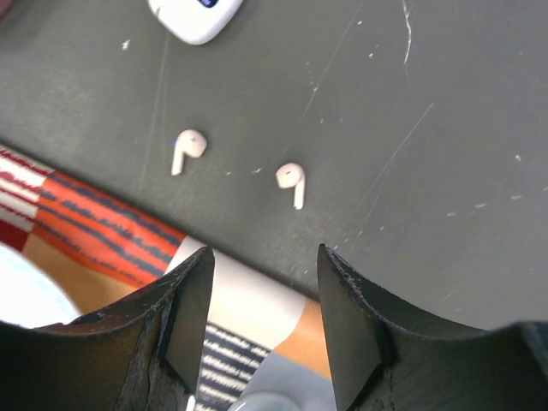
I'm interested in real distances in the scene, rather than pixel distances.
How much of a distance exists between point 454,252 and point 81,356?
10.26 inches

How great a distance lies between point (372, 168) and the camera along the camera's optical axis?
23.3cm

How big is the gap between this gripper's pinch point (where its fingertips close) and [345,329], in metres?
0.063

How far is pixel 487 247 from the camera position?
0.825 feet

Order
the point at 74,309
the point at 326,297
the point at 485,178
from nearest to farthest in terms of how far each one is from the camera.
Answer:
the point at 326,297, the point at 74,309, the point at 485,178

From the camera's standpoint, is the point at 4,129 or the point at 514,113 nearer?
the point at 4,129

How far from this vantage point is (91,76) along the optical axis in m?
0.209

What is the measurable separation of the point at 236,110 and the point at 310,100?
49 mm

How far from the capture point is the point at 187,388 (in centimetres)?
10.0

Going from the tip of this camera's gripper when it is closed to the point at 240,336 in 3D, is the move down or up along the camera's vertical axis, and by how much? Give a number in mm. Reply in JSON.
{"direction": "down", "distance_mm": 72}

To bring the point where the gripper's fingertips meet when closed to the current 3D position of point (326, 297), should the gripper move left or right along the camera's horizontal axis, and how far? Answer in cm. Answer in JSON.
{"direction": "right", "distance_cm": 2.3}

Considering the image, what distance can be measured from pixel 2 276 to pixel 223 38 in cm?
19.7

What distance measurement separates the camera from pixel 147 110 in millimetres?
215

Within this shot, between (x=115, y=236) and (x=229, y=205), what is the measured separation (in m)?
0.076

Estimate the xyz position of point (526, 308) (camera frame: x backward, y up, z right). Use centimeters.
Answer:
(-26.4, -8.0, 20.1)

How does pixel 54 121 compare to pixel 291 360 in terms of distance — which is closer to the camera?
pixel 54 121

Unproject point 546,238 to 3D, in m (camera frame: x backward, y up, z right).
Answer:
(-0.254, -0.023, 0.209)

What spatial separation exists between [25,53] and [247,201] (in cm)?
16.4

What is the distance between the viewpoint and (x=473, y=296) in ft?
0.848

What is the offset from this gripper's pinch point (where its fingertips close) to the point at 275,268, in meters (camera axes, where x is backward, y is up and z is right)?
(-0.093, -0.023, 0.005)

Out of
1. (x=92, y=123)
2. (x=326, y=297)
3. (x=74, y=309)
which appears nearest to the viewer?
(x=326, y=297)

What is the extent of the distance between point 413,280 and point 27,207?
271 mm

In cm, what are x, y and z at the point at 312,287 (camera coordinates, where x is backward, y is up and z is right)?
(-24.7, -5.8, 2.9)

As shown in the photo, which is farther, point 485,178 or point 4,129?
point 485,178

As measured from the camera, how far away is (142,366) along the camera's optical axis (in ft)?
0.215

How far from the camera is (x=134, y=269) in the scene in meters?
0.216

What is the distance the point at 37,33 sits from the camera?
0.202m
